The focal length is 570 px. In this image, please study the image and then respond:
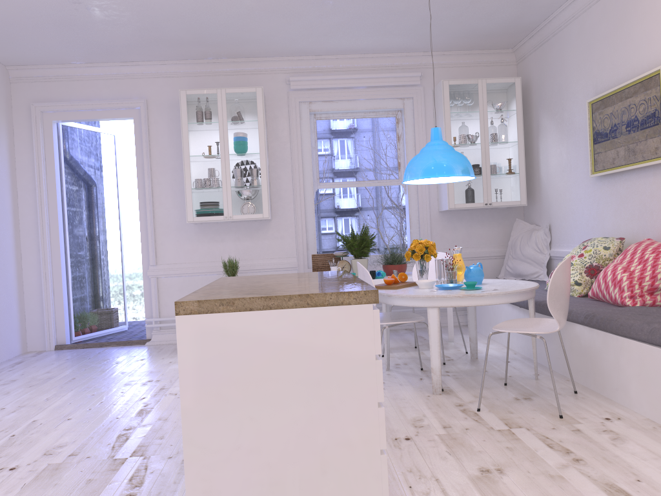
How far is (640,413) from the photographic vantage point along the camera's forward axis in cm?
302

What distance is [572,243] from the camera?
17.1 ft

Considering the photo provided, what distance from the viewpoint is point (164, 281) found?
19.7 ft

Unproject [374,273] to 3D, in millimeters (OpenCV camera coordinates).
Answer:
(392, 229, 5144)

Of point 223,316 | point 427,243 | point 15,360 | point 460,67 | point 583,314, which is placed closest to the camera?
point 223,316

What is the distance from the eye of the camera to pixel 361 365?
186 centimetres

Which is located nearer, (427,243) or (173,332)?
(427,243)

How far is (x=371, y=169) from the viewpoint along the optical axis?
20.6 ft

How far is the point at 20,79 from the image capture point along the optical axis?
232 inches

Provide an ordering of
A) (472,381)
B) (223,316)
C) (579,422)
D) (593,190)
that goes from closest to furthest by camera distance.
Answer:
(223,316)
(579,422)
(472,381)
(593,190)

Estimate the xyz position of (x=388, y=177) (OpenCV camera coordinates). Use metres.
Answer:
(0.64, -0.77, 6.30)

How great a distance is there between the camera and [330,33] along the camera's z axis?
212 inches

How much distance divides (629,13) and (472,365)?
9.22ft

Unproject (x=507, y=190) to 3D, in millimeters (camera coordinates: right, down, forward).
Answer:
(1805, -589, 5832)

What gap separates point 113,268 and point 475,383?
473 cm

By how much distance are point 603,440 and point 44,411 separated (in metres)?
3.29

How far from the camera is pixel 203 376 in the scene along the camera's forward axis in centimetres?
183

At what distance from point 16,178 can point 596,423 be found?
18.7ft

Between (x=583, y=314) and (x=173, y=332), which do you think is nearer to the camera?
(x=583, y=314)

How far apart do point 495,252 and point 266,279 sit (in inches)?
164

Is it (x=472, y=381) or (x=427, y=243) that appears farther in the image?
(x=427, y=243)

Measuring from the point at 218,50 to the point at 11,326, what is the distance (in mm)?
3408

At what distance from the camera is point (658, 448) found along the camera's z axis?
8.39 feet
